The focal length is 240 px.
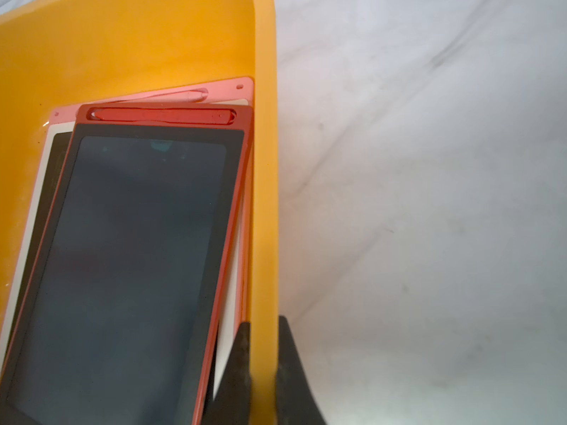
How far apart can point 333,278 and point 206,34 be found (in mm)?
146

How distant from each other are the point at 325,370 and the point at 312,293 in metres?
0.035

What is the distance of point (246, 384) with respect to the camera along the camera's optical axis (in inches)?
2.63

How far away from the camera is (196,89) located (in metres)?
0.147

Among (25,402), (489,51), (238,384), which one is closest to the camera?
(238,384)

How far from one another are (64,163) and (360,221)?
179 millimetres

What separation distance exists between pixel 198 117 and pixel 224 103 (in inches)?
0.81

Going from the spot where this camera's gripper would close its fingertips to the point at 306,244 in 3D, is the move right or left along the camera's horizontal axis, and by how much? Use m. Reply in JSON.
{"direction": "right", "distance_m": 0.023}

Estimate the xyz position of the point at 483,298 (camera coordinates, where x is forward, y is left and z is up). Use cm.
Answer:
(12.4, -9.1, -3.7)

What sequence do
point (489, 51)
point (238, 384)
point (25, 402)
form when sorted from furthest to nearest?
point (489, 51)
point (25, 402)
point (238, 384)

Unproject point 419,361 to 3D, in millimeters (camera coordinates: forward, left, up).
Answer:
(123, -63, -65)

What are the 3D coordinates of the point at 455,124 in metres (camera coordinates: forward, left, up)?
(0.138, -0.091, 0.044)

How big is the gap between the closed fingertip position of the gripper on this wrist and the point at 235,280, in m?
0.026

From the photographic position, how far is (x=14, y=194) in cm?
15.3

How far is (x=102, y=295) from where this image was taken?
112mm

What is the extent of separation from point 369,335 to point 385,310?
14 millimetres

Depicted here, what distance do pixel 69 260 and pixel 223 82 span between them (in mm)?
131

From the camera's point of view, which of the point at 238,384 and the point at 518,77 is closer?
the point at 238,384

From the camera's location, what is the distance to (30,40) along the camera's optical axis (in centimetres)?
12.8

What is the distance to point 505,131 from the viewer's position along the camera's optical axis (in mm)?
133

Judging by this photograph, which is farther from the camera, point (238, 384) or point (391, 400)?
point (391, 400)

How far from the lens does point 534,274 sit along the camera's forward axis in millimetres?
122

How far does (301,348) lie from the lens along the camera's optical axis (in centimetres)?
13.2

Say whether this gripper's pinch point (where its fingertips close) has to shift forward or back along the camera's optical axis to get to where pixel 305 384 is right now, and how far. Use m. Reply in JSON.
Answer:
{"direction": "back", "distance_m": 0.027}

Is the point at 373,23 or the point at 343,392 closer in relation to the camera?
the point at 343,392

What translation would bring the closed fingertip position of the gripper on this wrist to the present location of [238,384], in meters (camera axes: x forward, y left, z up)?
(-0.031, 0.002, 0.003)

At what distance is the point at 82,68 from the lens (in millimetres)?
144
